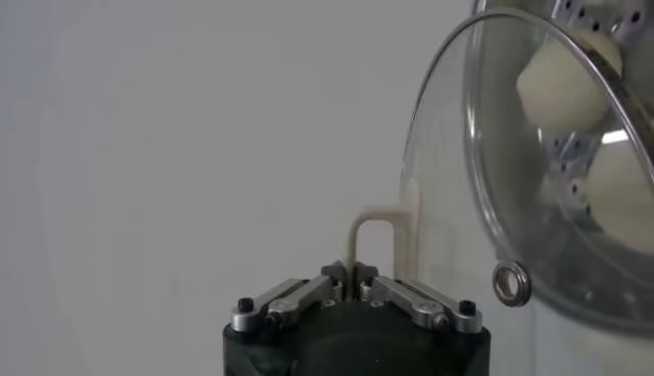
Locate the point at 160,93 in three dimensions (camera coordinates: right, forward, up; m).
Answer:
(-0.277, 0.552, 0.158)

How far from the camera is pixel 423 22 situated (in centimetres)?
55.2

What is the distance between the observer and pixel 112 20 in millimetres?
541

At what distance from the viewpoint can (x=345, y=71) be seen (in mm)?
551

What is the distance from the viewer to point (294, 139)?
554mm

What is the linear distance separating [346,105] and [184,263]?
0.382 metres

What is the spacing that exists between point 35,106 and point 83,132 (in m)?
0.088

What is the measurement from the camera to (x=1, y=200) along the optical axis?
1.845 feet

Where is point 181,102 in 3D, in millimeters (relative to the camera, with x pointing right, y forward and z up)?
(-244, 553, 143)

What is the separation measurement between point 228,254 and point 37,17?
0.493 metres

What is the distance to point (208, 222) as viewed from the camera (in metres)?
0.567

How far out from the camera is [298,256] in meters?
0.565

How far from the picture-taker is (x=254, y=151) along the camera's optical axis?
0.557 meters

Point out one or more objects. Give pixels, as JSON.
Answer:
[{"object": "beige handle", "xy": [405, 245]}]

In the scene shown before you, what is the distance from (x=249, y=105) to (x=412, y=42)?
0.944ft
